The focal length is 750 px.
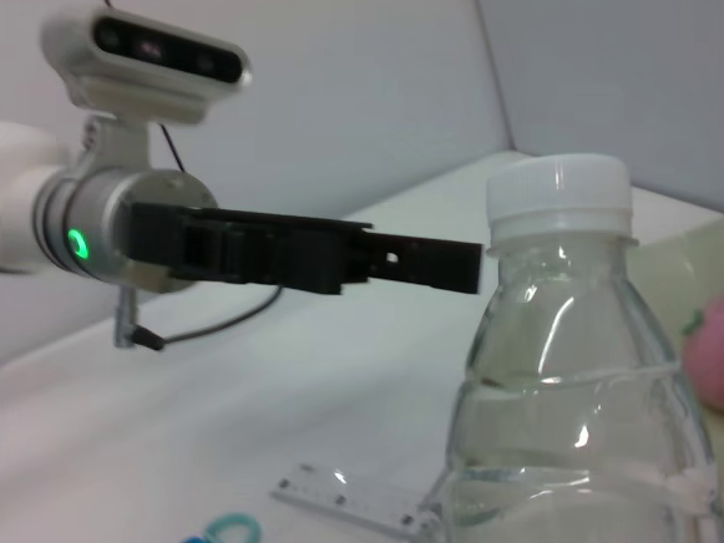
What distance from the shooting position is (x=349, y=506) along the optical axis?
411mm

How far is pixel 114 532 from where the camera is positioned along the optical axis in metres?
0.463

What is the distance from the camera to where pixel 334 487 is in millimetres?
432

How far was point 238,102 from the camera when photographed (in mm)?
778

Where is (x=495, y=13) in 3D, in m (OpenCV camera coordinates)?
(0.136, -0.264, 0.768)

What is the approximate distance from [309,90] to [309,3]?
85mm

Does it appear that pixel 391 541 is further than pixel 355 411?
No

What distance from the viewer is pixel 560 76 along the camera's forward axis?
0.710 metres

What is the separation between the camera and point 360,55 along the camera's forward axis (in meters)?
0.787

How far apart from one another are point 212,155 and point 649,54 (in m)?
0.436

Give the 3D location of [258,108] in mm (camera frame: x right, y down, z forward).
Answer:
(-107, -169, 785)

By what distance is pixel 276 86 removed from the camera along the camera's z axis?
0.780 meters

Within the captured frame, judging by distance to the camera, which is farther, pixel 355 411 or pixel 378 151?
pixel 378 151

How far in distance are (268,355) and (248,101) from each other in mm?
304

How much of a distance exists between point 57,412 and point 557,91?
0.531m

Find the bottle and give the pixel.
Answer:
(577,389)

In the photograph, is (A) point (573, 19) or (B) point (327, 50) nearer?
(A) point (573, 19)

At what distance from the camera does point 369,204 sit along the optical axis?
2.811ft
